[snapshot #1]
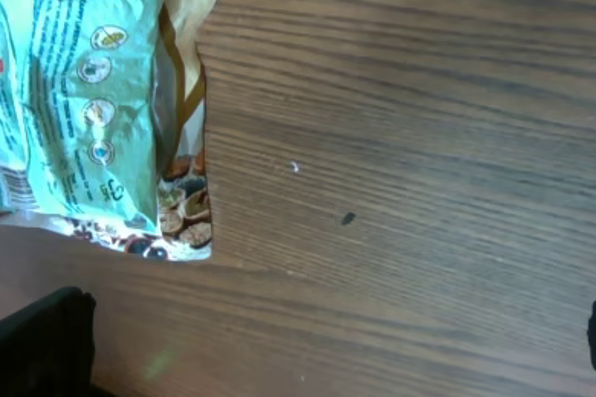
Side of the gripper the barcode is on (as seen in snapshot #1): left
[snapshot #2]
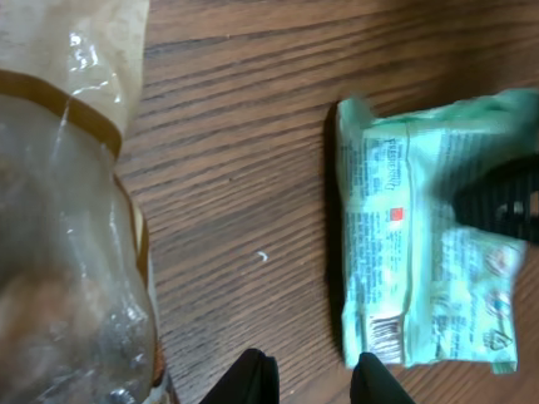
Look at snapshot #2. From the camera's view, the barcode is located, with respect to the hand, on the right.
